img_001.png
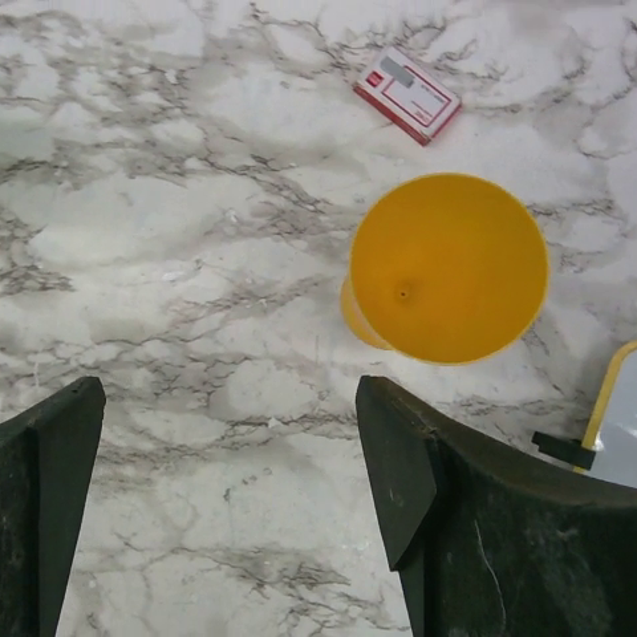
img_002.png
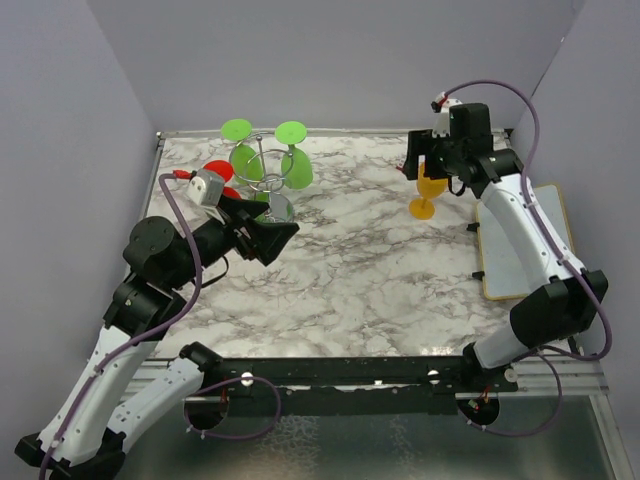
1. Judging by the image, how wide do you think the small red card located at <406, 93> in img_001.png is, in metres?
0.041 m
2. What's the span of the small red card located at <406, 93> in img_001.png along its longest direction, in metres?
0.068 m
